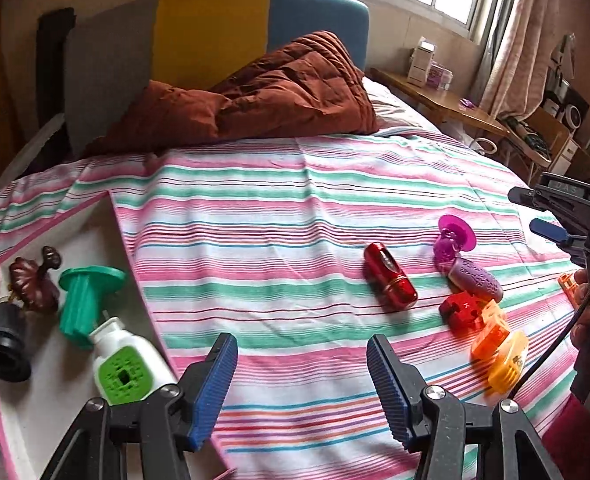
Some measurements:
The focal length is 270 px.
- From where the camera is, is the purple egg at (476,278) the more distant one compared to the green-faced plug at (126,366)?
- yes
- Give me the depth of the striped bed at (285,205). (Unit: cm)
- Approximately 31.0 centimetres.
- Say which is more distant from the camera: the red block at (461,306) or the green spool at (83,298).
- The red block is the more distant one.
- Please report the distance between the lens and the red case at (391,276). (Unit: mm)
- The red case at (391,276) sits about 233 millimetres away.
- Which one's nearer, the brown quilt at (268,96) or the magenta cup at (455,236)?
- Looks like the magenta cup.
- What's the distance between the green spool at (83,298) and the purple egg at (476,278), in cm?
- approx 37.1 centimetres
